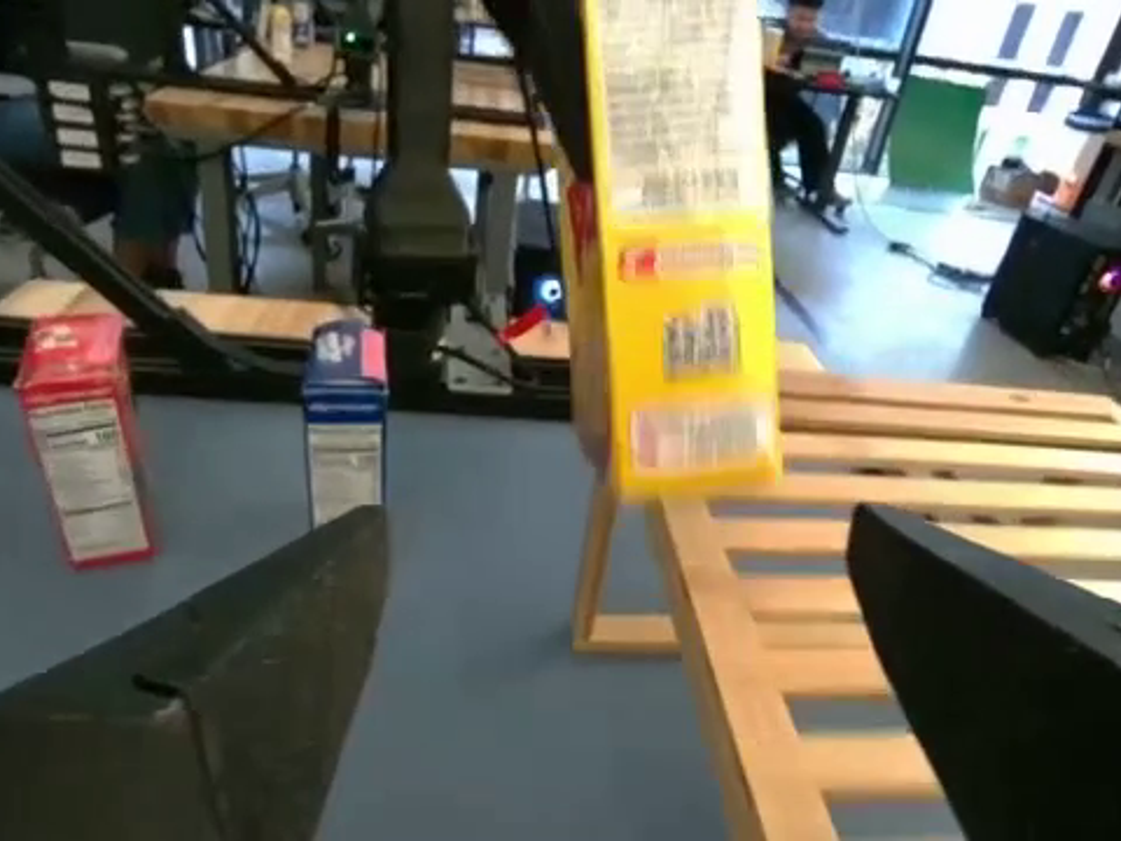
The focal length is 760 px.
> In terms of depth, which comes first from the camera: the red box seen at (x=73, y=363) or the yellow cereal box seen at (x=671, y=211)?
yellow cereal box
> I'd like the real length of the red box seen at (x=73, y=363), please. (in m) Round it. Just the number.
0.13
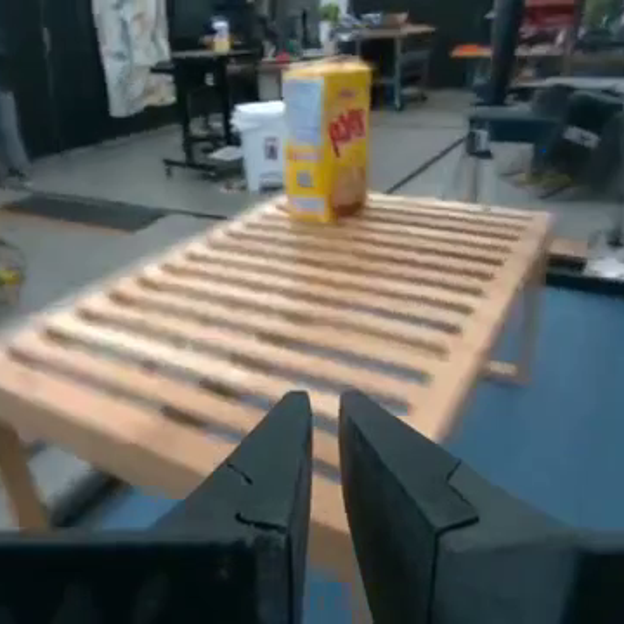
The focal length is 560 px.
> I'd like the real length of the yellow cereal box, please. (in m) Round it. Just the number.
0.12
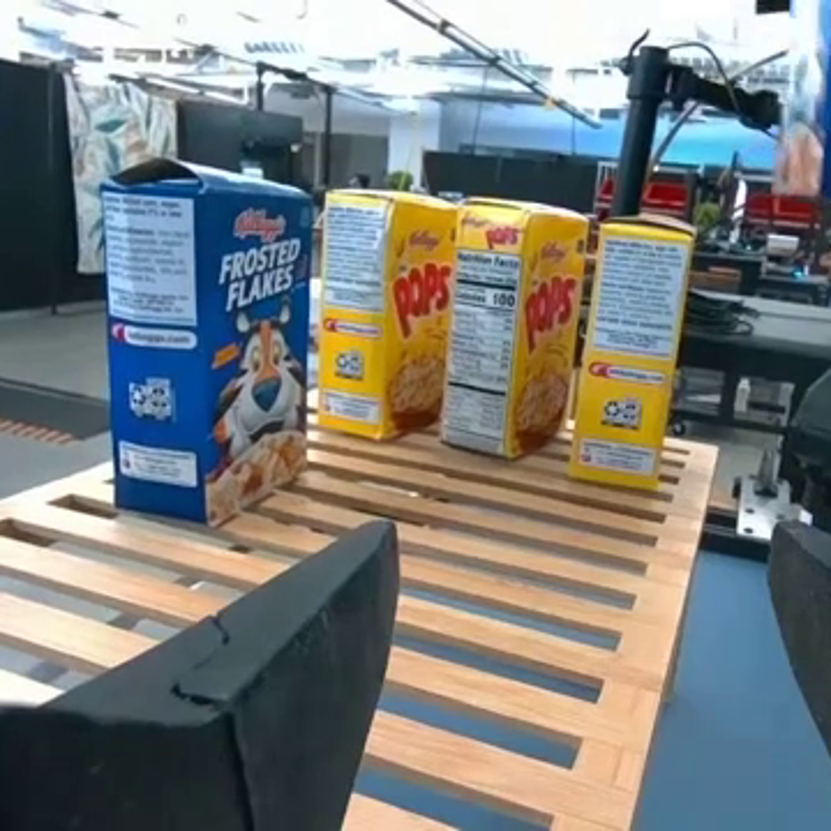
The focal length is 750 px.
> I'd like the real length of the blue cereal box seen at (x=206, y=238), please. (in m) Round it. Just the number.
0.12
